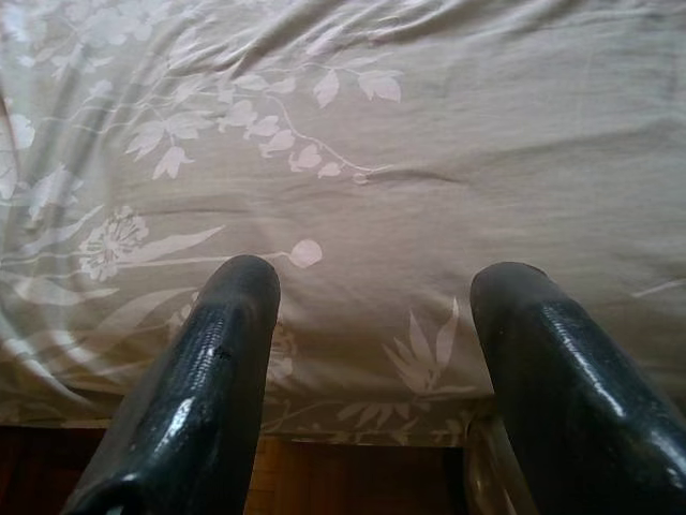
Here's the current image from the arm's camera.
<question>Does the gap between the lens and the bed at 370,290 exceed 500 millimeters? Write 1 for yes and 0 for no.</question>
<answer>0</answer>
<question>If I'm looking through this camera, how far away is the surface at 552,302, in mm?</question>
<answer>74 millimeters</answer>
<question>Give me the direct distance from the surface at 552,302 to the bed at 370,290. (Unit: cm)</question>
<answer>20.1 centimeters</answer>
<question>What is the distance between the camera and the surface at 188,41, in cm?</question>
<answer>40.9 centimeters</answer>
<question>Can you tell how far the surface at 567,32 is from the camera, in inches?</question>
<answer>13.0 inches</answer>
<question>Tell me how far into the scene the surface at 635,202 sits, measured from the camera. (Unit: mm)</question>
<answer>262 millimeters</answer>
